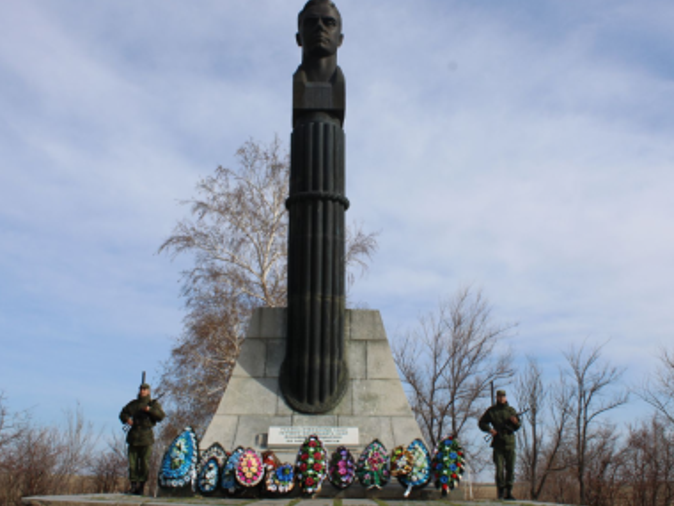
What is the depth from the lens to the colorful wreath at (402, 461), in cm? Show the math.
Opposite edges: (401, 444), (401, 476)
Real size across the line of sight ~ 39.9 cm
Size in the image = 476 - 444 = 32 px
Focal length ~ 670 px
Distance = focal length * real size / size in the image = 670 * 39.9 / 32 = 835.4 cm
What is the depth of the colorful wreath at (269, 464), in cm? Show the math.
Opposite edges: (265, 450), (270, 475)
Real size across the line of sight ~ 31.1 cm
Size in the image = sqrt((270 - 265)**2 + (475 - 450)**2) = 25 px
Distance = focal length * real size / size in the image = 670 * 31.1 / 25 = 833.5 cm
